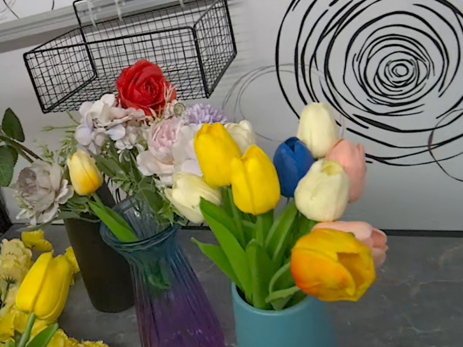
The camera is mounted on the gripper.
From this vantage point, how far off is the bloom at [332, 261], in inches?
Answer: 7.7 in
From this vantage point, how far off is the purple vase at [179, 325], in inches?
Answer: 19.7 in
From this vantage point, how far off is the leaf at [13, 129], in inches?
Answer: 20.2 in
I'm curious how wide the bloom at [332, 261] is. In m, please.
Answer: 0.038 m
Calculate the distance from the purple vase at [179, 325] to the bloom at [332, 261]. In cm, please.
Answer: 35.1 cm
